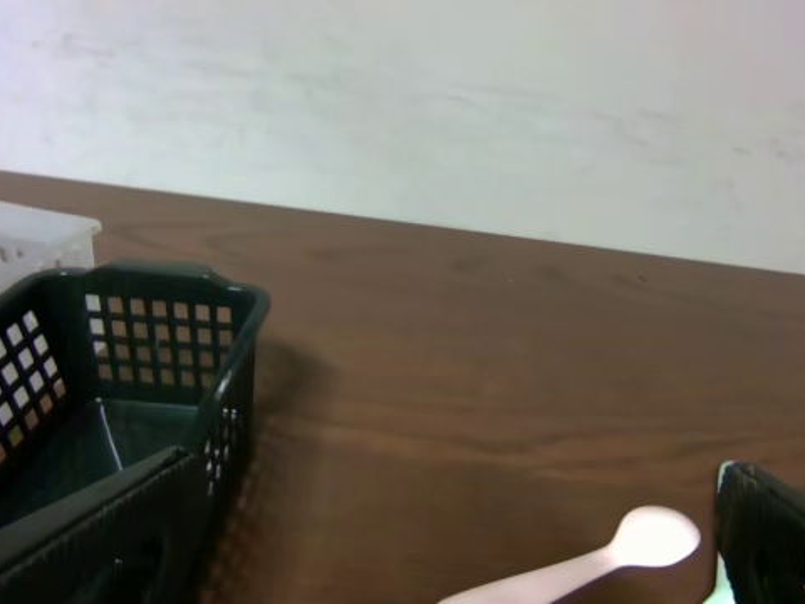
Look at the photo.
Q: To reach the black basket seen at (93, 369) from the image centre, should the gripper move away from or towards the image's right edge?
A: Away from.
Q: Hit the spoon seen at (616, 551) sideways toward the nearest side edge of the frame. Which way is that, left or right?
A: Right.
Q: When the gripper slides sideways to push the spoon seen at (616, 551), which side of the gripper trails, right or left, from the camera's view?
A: Left.
